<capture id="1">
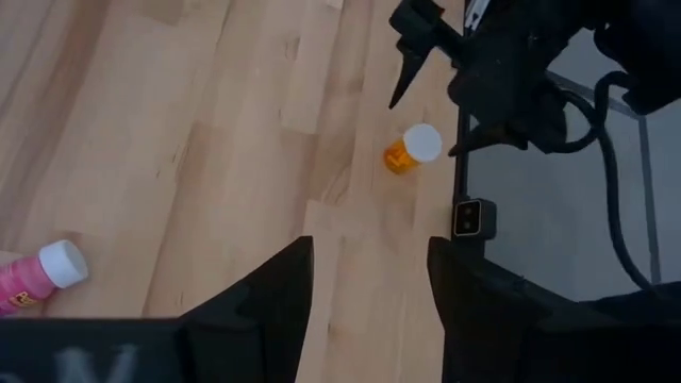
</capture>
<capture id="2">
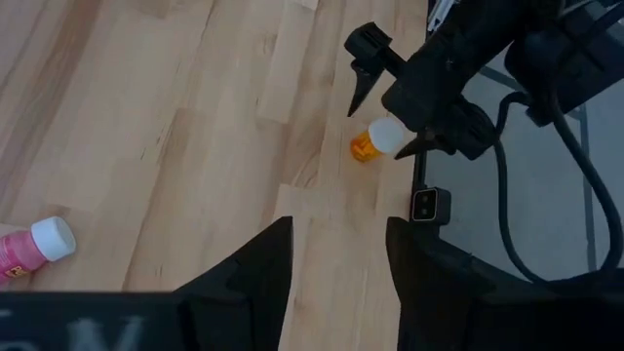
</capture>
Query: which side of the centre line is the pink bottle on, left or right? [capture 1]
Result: left
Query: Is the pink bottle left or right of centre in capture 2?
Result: left
